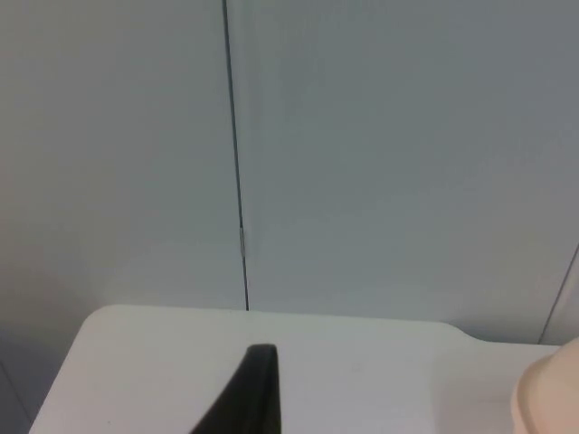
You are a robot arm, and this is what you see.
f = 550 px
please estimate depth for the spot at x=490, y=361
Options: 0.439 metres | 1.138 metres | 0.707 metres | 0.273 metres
0.707 metres
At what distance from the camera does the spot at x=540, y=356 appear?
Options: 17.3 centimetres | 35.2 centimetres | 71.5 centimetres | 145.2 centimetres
71.5 centimetres
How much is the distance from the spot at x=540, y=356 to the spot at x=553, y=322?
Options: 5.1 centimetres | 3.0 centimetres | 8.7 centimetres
5.1 centimetres
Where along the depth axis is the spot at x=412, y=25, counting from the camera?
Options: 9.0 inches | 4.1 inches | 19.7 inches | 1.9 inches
19.7 inches
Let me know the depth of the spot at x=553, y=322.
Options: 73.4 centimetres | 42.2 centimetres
73.4 centimetres
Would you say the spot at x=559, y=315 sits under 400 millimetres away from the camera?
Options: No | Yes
No
